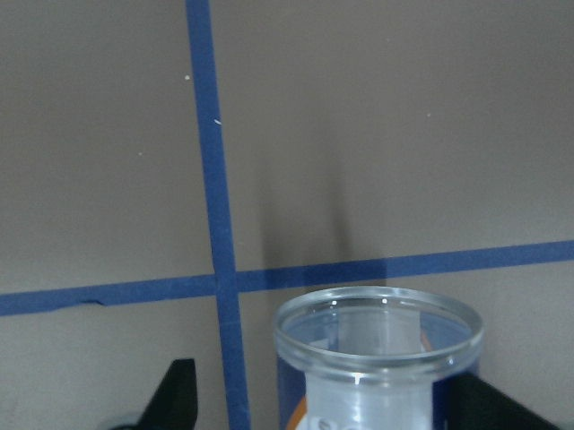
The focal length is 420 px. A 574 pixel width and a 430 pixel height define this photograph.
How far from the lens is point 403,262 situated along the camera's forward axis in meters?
0.20

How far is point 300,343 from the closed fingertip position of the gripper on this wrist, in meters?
0.01

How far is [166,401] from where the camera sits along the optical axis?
11.7 centimetres

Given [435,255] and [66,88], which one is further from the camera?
[435,255]

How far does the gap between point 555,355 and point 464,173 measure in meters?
0.10

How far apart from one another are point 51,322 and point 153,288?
47 mm

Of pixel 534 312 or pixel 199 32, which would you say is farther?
pixel 534 312

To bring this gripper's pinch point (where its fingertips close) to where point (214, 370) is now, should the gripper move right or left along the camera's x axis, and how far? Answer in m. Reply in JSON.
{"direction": "left", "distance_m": 0.046}

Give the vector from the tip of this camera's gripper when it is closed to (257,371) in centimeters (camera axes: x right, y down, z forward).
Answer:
(-2.6, 1.5, 3.5)

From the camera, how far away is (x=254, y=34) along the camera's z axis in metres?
0.18

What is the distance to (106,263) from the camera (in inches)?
7.29

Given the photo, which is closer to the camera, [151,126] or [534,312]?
[151,126]

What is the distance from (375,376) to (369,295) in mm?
57

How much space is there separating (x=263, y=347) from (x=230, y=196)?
7.2cm

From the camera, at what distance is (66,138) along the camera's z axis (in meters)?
0.18

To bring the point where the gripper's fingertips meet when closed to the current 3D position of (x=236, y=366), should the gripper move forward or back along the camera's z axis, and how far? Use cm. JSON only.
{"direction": "forward", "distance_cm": 3.4}

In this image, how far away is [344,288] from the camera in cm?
19.5

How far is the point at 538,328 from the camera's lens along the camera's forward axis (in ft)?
0.67

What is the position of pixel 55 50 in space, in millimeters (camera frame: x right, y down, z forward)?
(-98, -70, 175)

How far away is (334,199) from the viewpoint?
19.1 cm

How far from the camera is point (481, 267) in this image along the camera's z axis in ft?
0.66

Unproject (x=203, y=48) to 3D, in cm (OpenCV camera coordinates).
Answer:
(-3.7, -7.3, 18.0)

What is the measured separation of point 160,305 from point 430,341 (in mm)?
126

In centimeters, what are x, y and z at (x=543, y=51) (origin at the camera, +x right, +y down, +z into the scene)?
(11.9, -7.7, 19.2)

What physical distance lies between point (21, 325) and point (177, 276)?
2.84 inches
